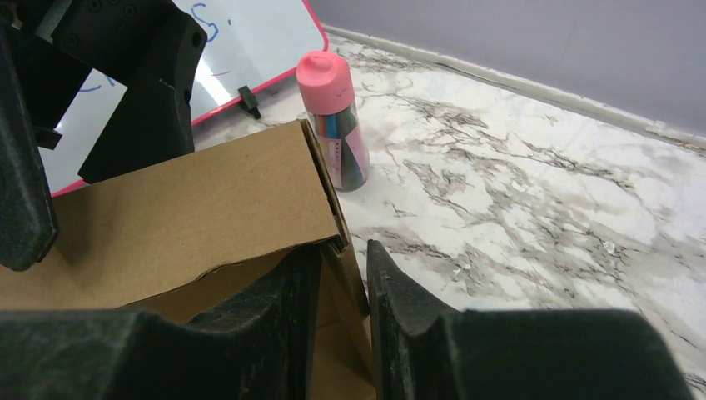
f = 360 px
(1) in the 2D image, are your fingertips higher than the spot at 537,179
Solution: No.
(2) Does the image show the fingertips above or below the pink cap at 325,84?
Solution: The fingertips appear below the pink cap at 325,84 in the image.
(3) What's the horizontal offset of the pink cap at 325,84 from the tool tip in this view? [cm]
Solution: 1.6cm left or so.
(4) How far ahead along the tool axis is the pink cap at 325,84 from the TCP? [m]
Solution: That'd be 0.158m.
